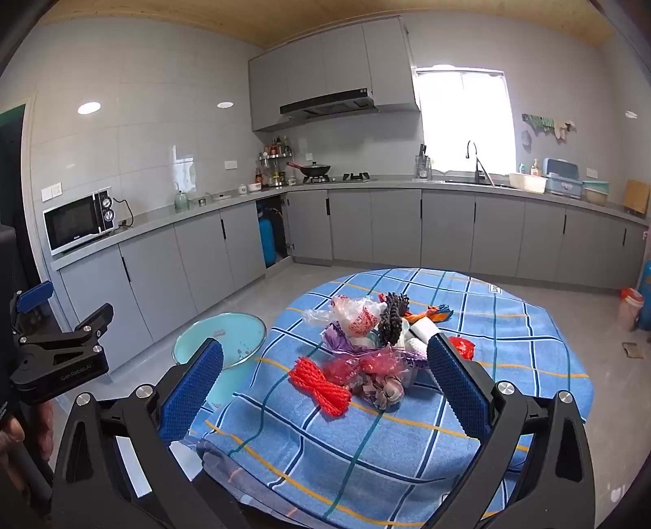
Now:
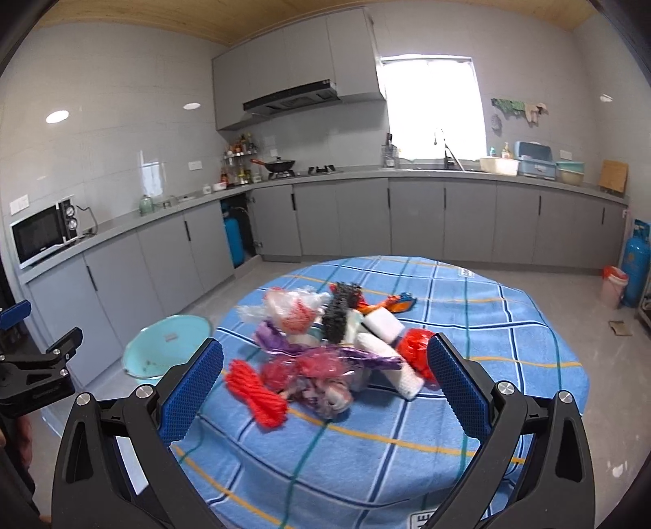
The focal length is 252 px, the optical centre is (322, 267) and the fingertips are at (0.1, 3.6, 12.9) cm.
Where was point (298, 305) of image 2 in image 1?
[364, 312]
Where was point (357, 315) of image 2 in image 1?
[405, 323]
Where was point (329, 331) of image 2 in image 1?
[386, 336]
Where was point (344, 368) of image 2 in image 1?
[401, 366]
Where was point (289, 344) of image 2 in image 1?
[352, 345]
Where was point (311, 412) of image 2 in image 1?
[367, 404]
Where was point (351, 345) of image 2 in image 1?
[403, 348]
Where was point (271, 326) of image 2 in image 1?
[338, 329]
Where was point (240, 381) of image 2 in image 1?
[307, 376]
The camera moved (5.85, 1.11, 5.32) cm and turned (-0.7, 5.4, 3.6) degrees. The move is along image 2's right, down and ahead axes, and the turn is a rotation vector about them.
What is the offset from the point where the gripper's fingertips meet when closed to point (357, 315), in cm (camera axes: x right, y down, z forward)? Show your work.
Same point in image 1: (405, 323)
Lens distortion: too large to triangulate
Depth ≈ 38.2 cm
Right of the camera ≈ 5.4 cm
Down from the camera ≈ 7.5 cm
Offset = (right, down, depth) - fingertips = (5.4, 7.5, 38.2) - (0.1, 3.6, 12.9) = (5.3, 3.9, 25.3) cm
Between the fingers? no
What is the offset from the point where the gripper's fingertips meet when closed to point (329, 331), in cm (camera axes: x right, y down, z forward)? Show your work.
Same point in image 1: (386, 336)
Lens distortion: too large to triangulate
Depth ≈ 31.4 cm
Right of the camera ≈ 1.0 cm
Down from the camera ≈ 8.3 cm
Offset = (right, down, depth) - fingertips = (1.0, 8.3, 31.4) - (0.1, 3.6, 12.9) = (0.9, 4.7, 18.5) cm
Between the fingers? no
